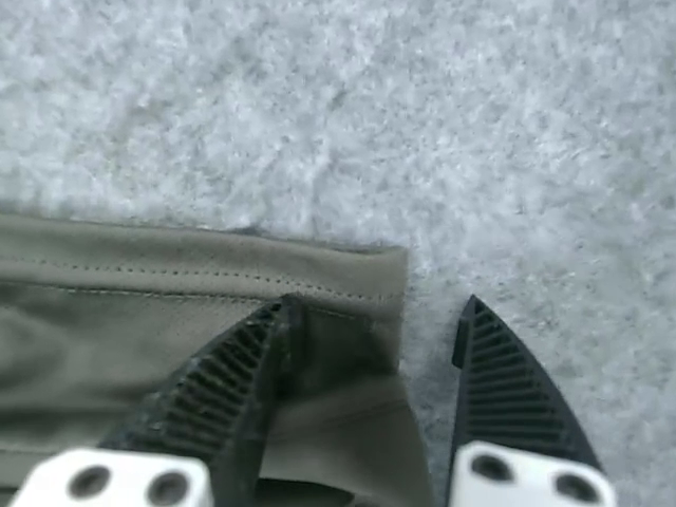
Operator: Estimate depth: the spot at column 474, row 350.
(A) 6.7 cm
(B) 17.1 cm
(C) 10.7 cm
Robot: (C) 10.7 cm
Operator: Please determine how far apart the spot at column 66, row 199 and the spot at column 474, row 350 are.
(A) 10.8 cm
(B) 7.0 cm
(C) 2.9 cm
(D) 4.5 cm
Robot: (A) 10.8 cm
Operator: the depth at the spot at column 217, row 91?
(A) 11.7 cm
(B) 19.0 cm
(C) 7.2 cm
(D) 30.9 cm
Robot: (A) 11.7 cm
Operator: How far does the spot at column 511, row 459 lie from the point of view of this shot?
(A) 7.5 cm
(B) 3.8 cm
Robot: (A) 7.5 cm
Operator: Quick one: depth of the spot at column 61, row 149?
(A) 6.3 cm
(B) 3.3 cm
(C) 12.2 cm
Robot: (C) 12.2 cm
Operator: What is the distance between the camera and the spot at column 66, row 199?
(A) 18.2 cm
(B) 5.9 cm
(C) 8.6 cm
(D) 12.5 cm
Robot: (D) 12.5 cm
